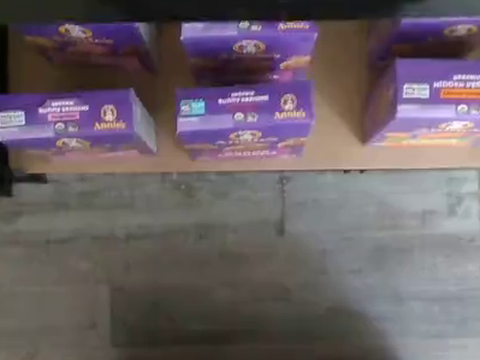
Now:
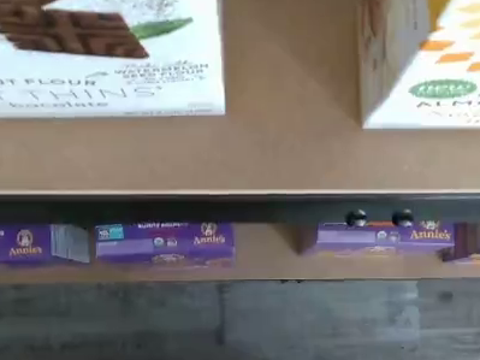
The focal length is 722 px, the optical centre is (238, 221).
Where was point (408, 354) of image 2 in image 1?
[466, 244]
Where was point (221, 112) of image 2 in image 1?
out of view
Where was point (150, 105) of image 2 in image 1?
out of view
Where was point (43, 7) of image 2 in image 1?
out of view
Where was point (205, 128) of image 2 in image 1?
out of view
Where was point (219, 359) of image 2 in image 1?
[280, 249]
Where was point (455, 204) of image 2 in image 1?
out of view
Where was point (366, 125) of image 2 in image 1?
out of view
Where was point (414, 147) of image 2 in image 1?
out of view
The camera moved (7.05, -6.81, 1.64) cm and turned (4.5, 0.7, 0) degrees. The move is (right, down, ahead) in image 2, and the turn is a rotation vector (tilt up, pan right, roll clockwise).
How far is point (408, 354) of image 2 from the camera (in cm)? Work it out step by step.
Same point in image 1: (466, 244)
Lens distortion: small
With the camera's turn undone = (466, 244) rotated by (-4.5, -0.7, 0) degrees = (458, 301)
Parallax in y = 301 - 354 = -53 px
Pixels from centre = 301 - 221 = 80 px
Depth = (focal length * move down - pixels from centre * move ahead) / parallax = (722 * (-6.81) - 80 * 1.64) / (-53) = (-4916.82 - 131.2) / (-53) = -5048.02 / (-53) = 95.2 cm
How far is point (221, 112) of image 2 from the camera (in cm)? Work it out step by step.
Same point in image 1: out of view, so can't triangulate
Depth by eye: about 27.2 cm
